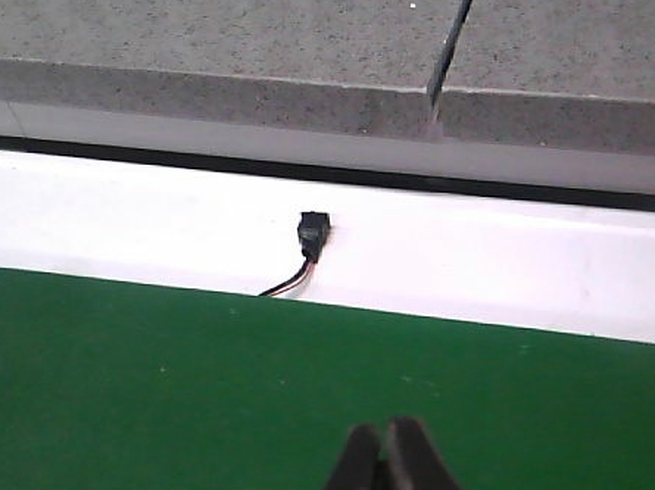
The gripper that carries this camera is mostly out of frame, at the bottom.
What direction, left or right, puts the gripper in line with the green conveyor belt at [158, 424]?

left

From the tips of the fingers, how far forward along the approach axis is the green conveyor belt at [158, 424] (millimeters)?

202

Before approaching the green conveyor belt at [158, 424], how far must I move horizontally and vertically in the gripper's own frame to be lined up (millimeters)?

110 to the left; 114 down

